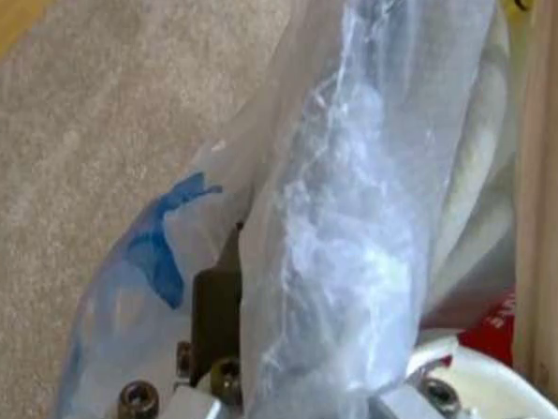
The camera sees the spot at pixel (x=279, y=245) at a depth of 8.9 cm.
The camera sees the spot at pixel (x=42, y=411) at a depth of 34.9 cm.
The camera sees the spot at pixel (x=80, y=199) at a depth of 44.4 cm.
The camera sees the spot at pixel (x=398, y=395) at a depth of 9.1 cm.
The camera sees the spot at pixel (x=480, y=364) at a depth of 14.2 cm.
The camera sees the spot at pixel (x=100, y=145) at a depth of 48.0 cm.
